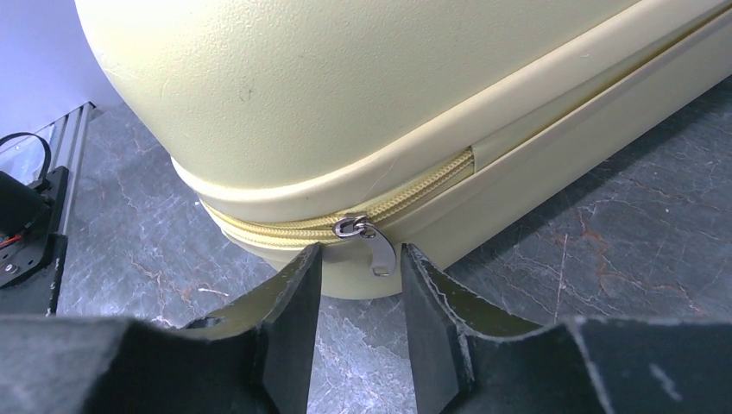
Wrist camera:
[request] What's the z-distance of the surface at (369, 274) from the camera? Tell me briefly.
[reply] I'd estimate 17.8 centimetres.
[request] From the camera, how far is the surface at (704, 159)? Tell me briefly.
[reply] Roughly 23.2 centimetres.
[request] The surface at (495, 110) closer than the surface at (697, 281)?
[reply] yes
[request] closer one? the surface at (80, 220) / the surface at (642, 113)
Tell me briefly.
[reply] The surface at (642, 113), by the look of it.
